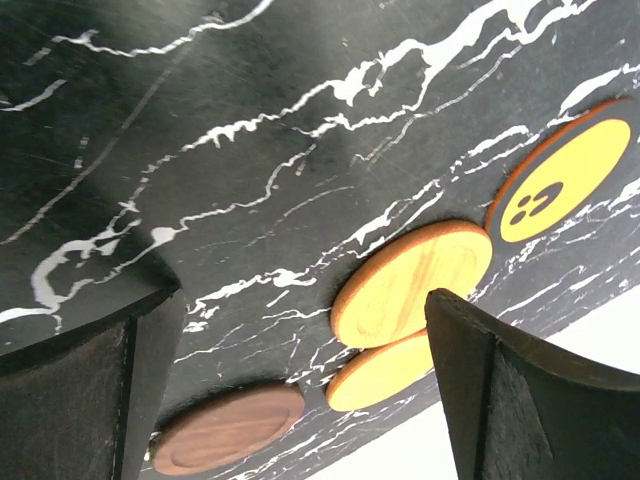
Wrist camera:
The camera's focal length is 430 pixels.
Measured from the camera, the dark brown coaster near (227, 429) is 23.9 cm away.
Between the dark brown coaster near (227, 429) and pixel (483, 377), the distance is 18.4 cm.
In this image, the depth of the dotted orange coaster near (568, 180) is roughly 21.0 cm.
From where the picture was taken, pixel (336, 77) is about 11.6 cm away.
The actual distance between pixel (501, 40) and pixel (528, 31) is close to 1.0 cm.
